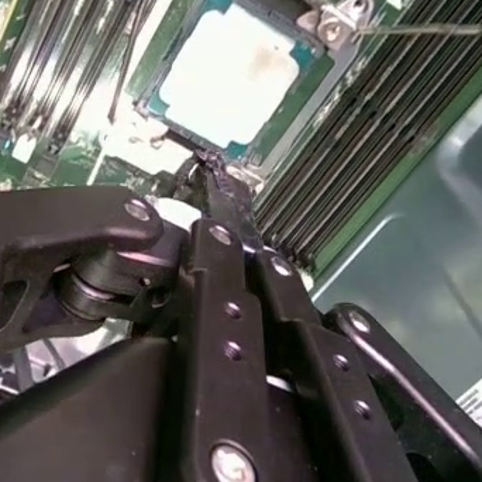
How wide does the cpu at (238, 73) measure? 4.4 cm.
How far does the camera sit from the cpu at (238, 73)? 21.4 cm.
Give the depth of the motherboard socket at (147, 114) relative to the camera. 22.7 cm.
How far is the motherboard socket at (147, 114) located from the cpu at (238, 73)? 4.0 cm.
